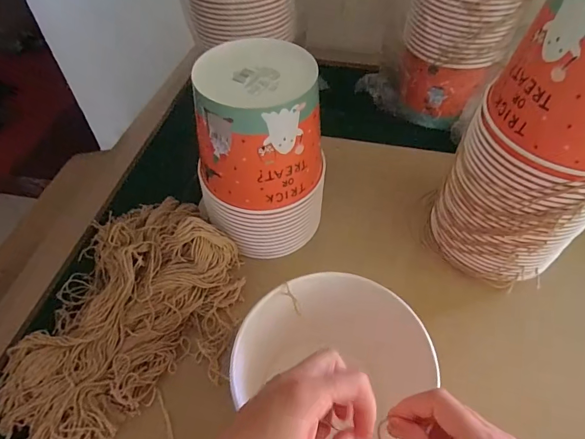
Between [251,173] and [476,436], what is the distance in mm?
298

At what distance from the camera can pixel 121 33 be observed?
3.801ft

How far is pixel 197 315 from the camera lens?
463 mm

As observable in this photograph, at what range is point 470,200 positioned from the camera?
1.501 ft

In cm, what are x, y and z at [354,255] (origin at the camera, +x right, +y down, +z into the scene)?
(8.6, 5.0, 54.6)

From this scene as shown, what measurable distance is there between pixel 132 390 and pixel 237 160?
265 mm

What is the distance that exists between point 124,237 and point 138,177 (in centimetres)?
18.3

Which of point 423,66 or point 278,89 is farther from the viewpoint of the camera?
point 423,66

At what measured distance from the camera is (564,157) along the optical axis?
35.5 cm

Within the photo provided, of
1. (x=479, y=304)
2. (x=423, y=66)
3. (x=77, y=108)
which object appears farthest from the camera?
(x=77, y=108)

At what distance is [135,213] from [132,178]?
0.375 feet

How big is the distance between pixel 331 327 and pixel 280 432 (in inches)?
5.02

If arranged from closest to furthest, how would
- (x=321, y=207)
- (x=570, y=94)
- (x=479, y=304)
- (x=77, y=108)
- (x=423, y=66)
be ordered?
(x=570, y=94), (x=479, y=304), (x=321, y=207), (x=423, y=66), (x=77, y=108)

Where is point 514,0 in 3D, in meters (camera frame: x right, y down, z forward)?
(0.298, -0.294, 0.525)

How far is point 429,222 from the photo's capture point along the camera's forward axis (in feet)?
1.849

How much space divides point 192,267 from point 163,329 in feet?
0.243

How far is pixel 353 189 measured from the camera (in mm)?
601

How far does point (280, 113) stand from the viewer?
0.372m

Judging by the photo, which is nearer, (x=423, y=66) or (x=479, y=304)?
(x=479, y=304)

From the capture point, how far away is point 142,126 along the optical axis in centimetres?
68.5

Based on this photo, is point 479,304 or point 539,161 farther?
point 479,304

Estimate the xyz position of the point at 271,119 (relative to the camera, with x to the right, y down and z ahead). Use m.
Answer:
(-0.020, -0.096, 0.374)

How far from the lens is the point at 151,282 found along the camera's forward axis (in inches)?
17.88
